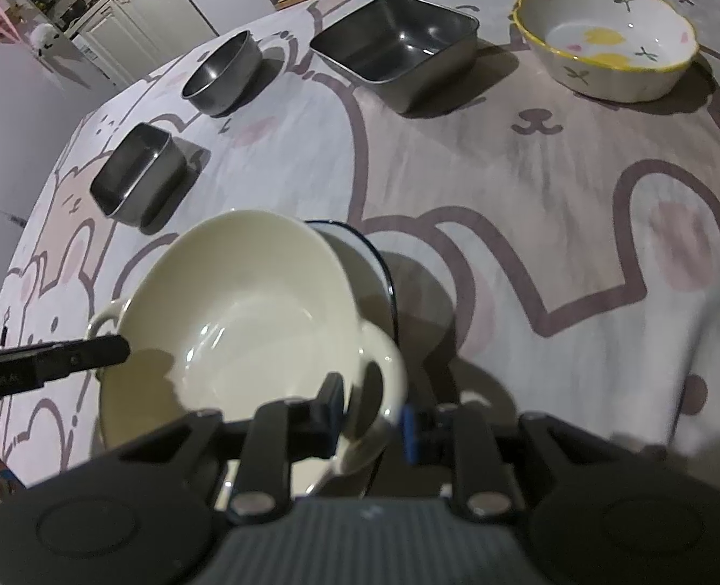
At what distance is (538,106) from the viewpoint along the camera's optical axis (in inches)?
10.07

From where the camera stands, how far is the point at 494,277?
0.719 ft

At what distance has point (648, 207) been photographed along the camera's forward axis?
7.71 inches

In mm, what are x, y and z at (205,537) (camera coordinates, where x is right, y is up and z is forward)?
(-22, -34, 45)

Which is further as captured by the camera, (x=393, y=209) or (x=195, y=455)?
(x=393, y=209)

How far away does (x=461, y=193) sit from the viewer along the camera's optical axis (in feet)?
0.824

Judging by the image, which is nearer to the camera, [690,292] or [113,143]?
[690,292]

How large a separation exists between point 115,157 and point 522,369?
45.1cm

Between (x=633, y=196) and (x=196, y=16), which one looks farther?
(x=196, y=16)

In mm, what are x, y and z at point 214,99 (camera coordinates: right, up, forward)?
(-151, 199, 362)

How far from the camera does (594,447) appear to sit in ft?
0.218

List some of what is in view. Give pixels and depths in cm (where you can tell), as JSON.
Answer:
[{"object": "flowered bowl", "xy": [607, 40], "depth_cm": 24.8}, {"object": "small steel tin", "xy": [139, 182]}, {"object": "round steel bowl", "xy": [223, 72], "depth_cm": 33.6}, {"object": "square steel pan", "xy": [397, 48], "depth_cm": 32.8}]

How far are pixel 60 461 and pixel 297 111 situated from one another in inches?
16.73

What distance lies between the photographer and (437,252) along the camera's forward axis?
239 millimetres

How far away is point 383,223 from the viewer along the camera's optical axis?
0.859 feet

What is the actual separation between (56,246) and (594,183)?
2.095 feet

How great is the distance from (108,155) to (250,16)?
1.907 metres

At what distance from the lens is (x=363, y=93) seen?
32.6 cm
